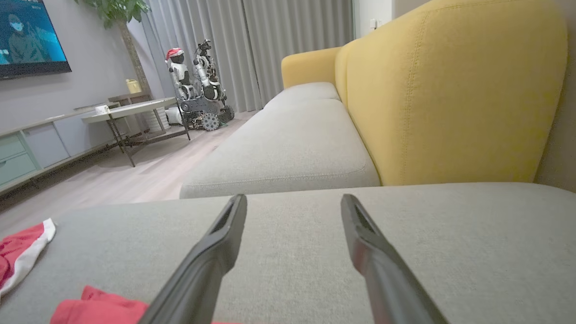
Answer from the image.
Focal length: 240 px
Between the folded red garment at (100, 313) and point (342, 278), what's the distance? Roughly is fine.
232 mm.

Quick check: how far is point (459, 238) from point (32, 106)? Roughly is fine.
3018 mm.

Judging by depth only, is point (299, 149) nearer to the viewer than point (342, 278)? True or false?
False.

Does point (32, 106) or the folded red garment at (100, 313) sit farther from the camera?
Point (32, 106).

